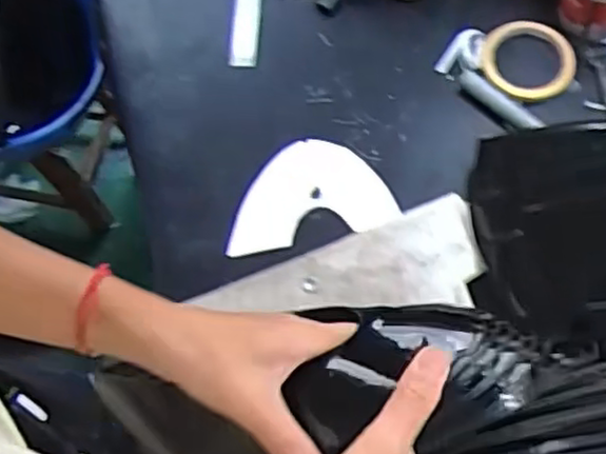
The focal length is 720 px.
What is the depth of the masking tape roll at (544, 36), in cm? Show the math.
Endpoints: (478, 61), (576, 61)
Actual size ~ 10.5 cm
Size in the image = 576 - 478 = 98 px
Distance from the camera = focal length * actual size / size in the image = 720 * 10.5 / 98 = 77.1 cm
